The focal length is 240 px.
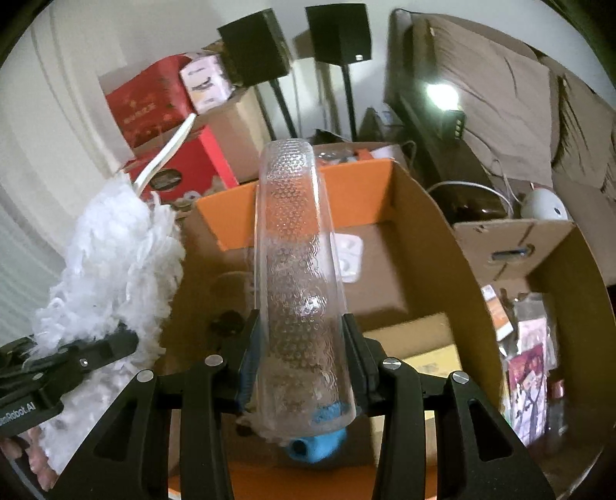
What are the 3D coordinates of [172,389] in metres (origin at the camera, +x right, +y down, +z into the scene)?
(-0.044, 0.046, 0.062)

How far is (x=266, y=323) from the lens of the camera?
0.106 meters

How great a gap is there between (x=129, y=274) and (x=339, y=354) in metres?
0.108

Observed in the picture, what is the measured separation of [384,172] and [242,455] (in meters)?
0.338

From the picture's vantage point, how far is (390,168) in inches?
9.26

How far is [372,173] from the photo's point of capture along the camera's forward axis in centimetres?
24.1

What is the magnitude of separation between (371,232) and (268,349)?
228 millimetres

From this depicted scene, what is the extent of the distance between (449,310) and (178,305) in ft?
0.820

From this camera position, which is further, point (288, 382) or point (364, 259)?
point (364, 259)

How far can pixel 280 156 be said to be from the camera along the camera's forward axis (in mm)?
155

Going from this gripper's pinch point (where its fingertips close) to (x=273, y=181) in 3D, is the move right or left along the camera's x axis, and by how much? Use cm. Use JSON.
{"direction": "left", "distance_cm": 1.9}

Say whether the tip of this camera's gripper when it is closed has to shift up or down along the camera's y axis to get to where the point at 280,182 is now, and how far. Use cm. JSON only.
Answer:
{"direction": "up", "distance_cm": 8.2}

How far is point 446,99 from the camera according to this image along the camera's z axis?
1.198 ft

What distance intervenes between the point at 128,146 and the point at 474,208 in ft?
2.852

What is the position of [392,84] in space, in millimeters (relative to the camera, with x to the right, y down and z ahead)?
(358, -673, 705)

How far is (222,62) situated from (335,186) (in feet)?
2.046

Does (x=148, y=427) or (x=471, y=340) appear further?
(x=471, y=340)

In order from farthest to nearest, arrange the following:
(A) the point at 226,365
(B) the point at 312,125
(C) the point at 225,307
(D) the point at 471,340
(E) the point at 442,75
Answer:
(B) the point at 312,125 → (E) the point at 442,75 → (C) the point at 225,307 → (D) the point at 471,340 → (A) the point at 226,365

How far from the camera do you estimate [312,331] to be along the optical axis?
0.102 meters

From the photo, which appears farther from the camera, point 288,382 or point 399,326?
point 399,326

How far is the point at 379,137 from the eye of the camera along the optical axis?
0.771 metres

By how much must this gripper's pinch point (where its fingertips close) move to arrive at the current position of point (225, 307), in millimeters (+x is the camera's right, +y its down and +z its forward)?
(-93, 27, 143)

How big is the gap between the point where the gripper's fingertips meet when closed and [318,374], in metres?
0.041

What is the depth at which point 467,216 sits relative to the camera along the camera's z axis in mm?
325

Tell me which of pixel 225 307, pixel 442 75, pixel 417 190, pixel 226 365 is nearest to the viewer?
pixel 226 365

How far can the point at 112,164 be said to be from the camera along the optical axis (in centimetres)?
53.3

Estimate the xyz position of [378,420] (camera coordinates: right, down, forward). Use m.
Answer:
(0.053, 0.114, 0.129)
